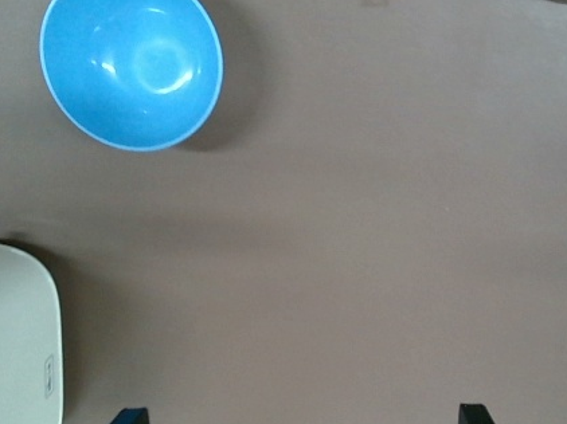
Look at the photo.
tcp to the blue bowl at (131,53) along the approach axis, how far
28.3 cm

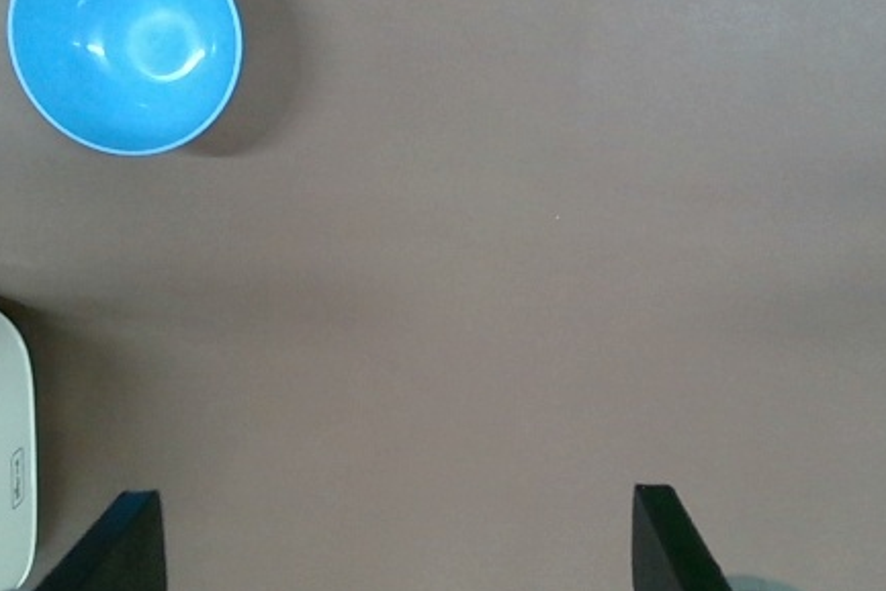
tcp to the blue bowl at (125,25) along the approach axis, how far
35.2 cm

